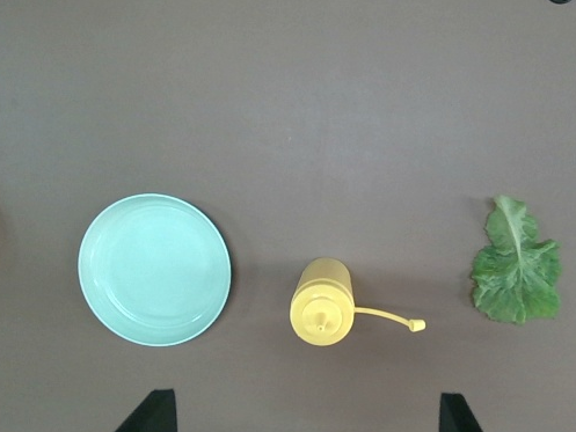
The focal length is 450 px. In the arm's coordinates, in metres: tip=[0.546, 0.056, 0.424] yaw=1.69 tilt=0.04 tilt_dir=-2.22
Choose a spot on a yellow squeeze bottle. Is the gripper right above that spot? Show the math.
Yellow squeeze bottle: pixel (322, 305)
Spot straight below the gripper: (341, 258)
Offset right in the image ≈ -0.014 m
Offset up in the image ≈ -0.024 m
Image right, in the arm's axes = (cos(yaw), sin(yaw)) = (cos(1.69), sin(1.69)) = (-0.119, 0.993)
Image up, in the arm's axes = (-sin(yaw), cos(yaw)) = (-0.993, -0.119)
Move = offset right × image right + offset up × image up = -0.014 × (-0.119, 0.993) + (-0.024) × (-0.993, -0.119) = (0.025, -0.011) m
Goal = tip + move = (0.546, 0.056) + (0.025, -0.011) = (0.571, 0.045) m
Distance to move = √(0.025² + (-0.011)²) = 0.027 m
Lined up (within 0.02 m)? 0.027 ≥ 0.02, so no
